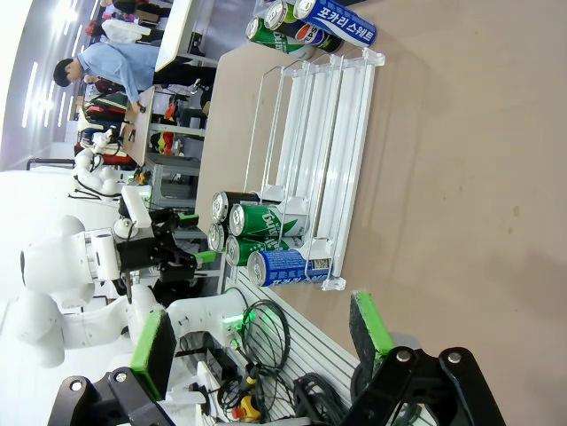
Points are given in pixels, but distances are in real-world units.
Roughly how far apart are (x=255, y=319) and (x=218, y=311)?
12.7 cm

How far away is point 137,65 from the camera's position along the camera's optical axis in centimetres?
212.5

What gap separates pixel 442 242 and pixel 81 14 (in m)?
7.291

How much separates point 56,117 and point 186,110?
12.933ft

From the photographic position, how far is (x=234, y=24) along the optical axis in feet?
10.464

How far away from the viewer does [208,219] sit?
99.3 cm

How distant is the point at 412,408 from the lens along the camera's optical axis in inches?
20.41

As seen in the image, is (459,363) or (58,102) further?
(58,102)

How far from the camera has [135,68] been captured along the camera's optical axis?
212.7 centimetres

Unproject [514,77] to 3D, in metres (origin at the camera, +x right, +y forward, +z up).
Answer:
(0.271, 0.282, 0.167)

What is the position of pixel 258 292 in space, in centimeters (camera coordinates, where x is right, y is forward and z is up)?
(-8.2, 101.5, -23.2)

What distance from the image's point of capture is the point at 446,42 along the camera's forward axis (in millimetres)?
354

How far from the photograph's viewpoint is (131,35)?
3.210 m

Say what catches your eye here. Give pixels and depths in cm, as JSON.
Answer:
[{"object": "rack", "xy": [328, 134], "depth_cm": 54.3}]

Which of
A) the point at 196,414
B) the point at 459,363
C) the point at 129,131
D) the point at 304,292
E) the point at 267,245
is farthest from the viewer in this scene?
the point at 129,131

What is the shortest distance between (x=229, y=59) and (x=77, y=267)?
0.779 m

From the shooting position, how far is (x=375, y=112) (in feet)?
1.523

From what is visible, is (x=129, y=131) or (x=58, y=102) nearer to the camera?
(x=129, y=131)
